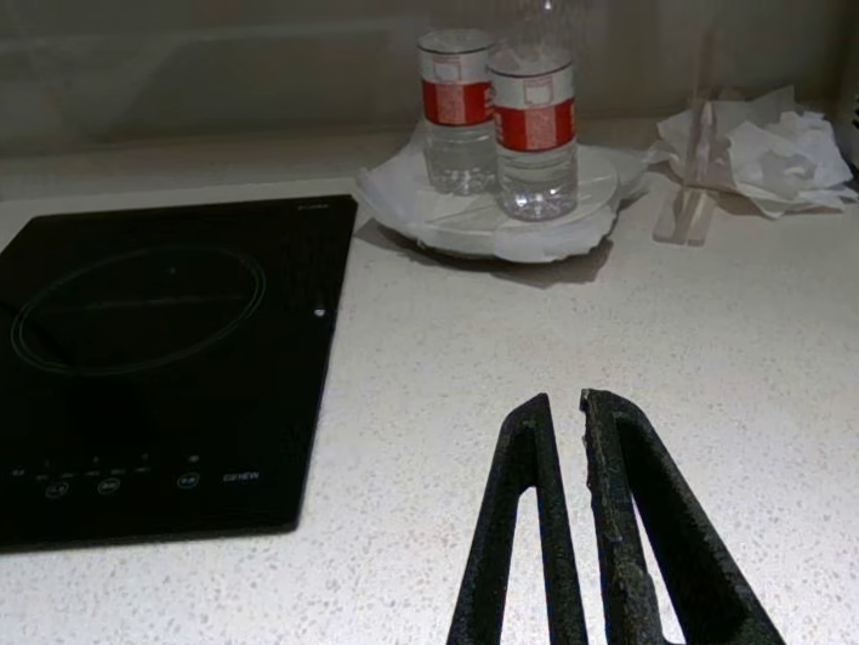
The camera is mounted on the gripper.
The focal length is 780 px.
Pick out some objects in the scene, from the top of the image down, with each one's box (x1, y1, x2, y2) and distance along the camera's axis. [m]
- clear plastic water bottle: [417, 29, 496, 196]; 0.659 m
- clear plastic water bottle: [489, 43, 578, 221]; 0.559 m
- crumpled white tissue: [645, 87, 858, 219]; 0.687 m
- crumpled white tissue: [354, 126, 645, 262]; 0.649 m
- white plate: [423, 146, 619, 253]; 0.633 m

